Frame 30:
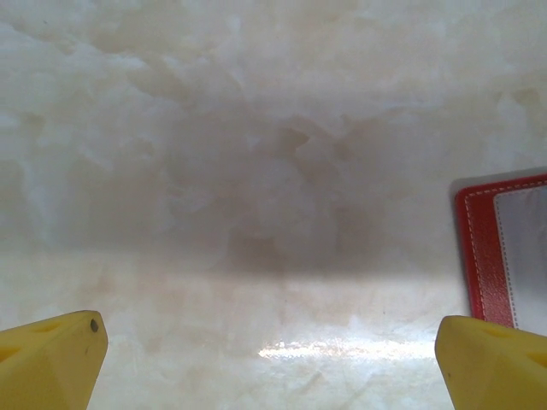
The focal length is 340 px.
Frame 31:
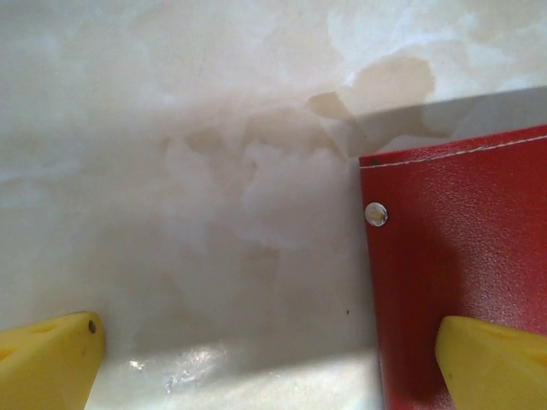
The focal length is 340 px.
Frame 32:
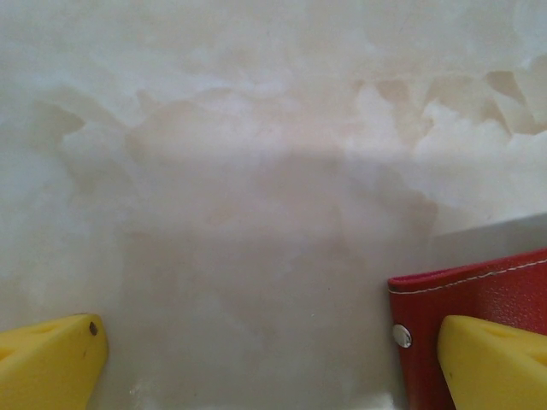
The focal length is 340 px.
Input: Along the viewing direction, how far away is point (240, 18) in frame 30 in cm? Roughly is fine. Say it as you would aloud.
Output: fourteen centimetres
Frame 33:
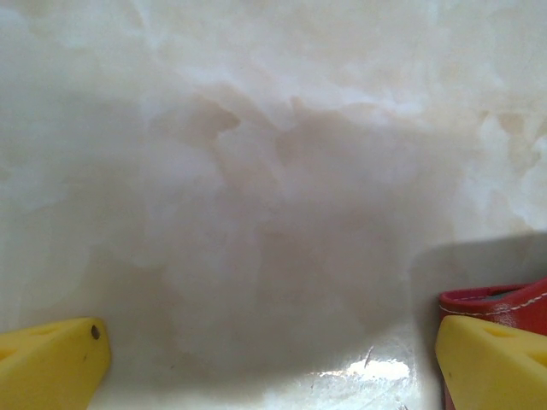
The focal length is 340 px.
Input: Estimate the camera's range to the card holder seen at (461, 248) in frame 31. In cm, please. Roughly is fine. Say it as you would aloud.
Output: nine centimetres
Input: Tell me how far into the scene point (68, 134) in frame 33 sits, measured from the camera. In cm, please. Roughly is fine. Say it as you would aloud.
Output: nine centimetres
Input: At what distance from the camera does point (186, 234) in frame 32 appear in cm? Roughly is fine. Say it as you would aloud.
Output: ten centimetres
